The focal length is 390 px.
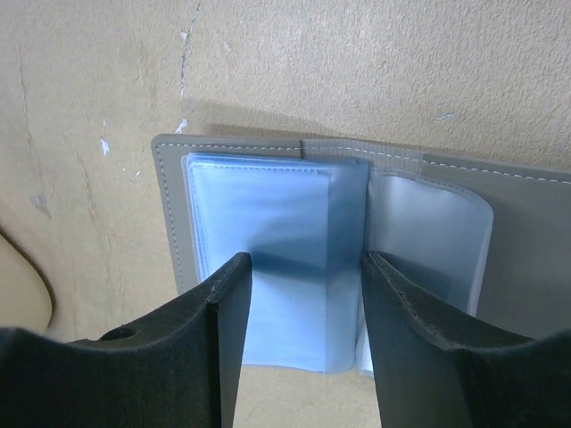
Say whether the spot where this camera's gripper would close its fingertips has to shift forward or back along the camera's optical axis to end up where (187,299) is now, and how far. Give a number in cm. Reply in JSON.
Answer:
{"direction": "back", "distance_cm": 5.1}

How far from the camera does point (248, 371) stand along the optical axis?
221 millimetres

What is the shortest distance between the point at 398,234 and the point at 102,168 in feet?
0.511

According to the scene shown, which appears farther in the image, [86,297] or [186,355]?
[86,297]

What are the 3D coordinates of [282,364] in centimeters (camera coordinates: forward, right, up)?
(16.7, -0.1, -6.5)

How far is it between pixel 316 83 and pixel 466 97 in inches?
1.93

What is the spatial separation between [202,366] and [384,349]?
0.160 ft

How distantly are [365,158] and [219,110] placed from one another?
63 millimetres

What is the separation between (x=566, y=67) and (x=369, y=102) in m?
0.055

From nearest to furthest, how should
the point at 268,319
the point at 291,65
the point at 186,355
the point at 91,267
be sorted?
1. the point at 186,355
2. the point at 291,65
3. the point at 268,319
4. the point at 91,267

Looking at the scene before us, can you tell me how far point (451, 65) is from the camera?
0.111 metres

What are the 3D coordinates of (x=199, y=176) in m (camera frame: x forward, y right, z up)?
(0.143, -0.031, 0.013)

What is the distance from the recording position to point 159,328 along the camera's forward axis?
0.259ft

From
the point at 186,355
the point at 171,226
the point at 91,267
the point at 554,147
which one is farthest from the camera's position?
the point at 91,267

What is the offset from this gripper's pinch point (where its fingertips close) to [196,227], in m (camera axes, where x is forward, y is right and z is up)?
(0.006, -0.043, 0.012)

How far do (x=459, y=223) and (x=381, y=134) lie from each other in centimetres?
3.9

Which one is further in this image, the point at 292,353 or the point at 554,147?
the point at 292,353

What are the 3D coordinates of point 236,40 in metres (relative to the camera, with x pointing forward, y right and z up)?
(0.142, -0.017, 0.062)

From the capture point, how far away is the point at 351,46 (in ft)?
0.404

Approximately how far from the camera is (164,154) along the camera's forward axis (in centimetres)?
17.5

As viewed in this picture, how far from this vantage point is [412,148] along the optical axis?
126 mm

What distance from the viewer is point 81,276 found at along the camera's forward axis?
0.262m

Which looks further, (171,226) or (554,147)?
(171,226)

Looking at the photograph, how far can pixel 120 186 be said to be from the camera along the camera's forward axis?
0.675 ft

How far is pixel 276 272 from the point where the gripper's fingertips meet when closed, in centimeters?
1.3

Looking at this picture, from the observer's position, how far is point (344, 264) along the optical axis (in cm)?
14.3

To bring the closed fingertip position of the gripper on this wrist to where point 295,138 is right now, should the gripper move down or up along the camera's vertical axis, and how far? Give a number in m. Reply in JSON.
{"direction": "up", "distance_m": 0.046}
